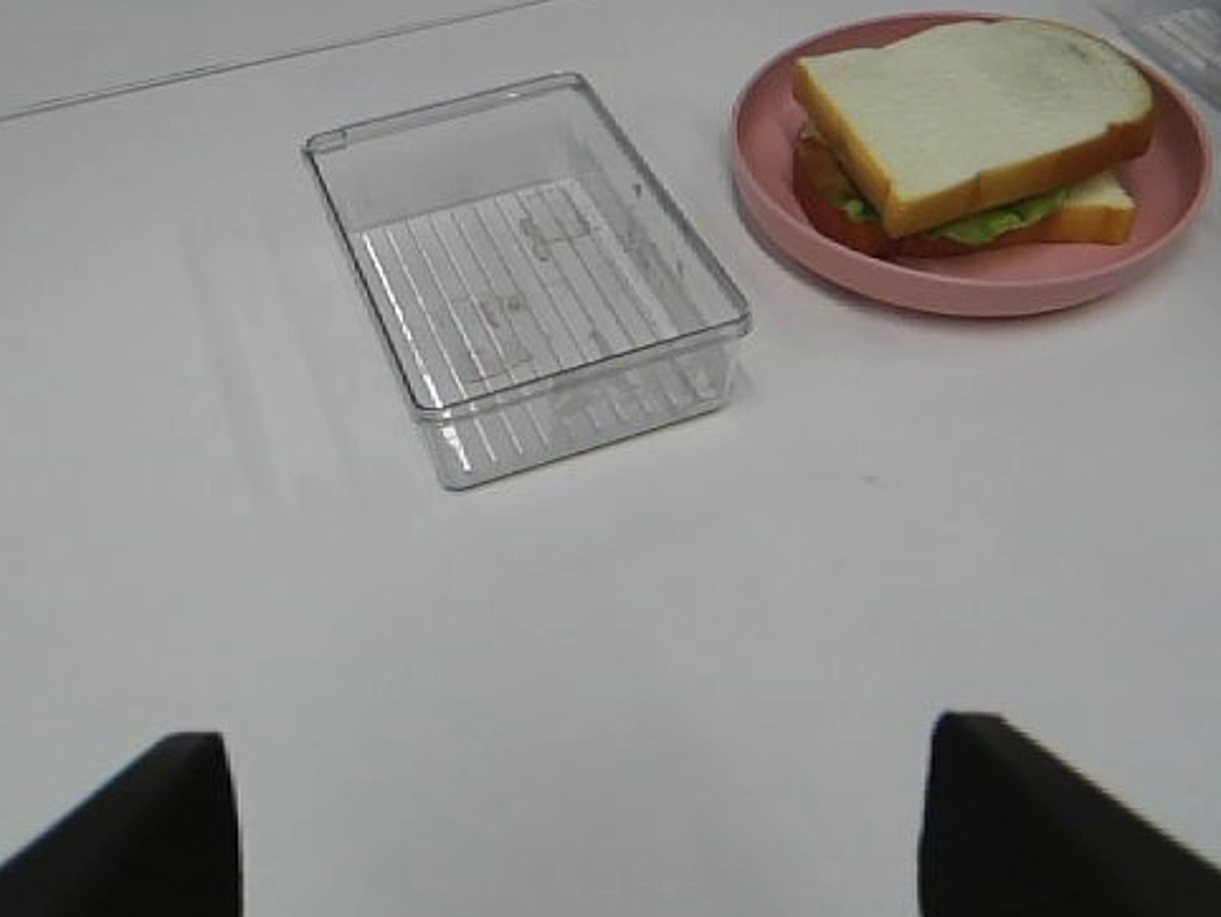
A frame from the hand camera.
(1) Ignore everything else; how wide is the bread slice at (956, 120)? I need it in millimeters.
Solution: 136
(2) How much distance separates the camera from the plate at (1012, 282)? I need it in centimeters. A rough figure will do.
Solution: 50
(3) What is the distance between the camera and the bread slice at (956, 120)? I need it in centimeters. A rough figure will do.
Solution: 53
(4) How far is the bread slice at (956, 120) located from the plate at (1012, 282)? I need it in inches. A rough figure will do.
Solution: 3
